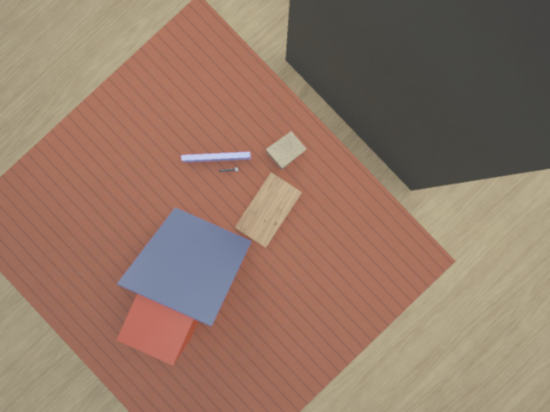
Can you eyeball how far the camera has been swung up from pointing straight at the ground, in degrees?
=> ~1 deg
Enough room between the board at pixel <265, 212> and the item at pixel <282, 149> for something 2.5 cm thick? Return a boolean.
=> false
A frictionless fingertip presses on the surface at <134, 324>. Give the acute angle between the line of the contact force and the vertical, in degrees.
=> ~0 deg
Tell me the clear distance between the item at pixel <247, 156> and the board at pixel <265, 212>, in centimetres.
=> ~5.2 cm
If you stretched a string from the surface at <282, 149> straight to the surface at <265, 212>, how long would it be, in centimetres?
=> ~13.4 cm
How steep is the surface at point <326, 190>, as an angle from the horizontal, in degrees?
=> ~0 deg
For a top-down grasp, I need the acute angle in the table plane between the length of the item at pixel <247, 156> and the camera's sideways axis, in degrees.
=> ~3 deg
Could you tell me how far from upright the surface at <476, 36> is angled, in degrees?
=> ~0 deg
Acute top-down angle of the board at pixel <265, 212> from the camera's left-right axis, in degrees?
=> ~57 deg
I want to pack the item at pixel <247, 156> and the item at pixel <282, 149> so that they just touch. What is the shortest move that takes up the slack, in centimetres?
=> ~3.4 cm
